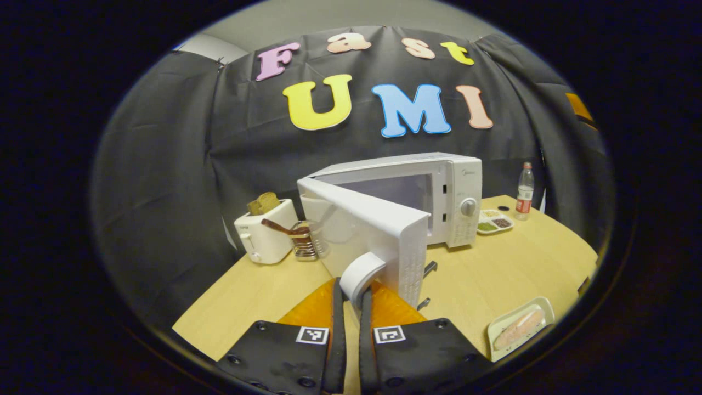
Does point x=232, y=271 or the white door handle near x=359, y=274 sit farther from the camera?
point x=232, y=271
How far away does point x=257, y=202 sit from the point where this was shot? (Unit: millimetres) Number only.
523
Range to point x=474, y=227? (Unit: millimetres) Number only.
377
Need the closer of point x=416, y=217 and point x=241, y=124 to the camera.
point x=416, y=217
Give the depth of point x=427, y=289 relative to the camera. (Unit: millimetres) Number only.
303
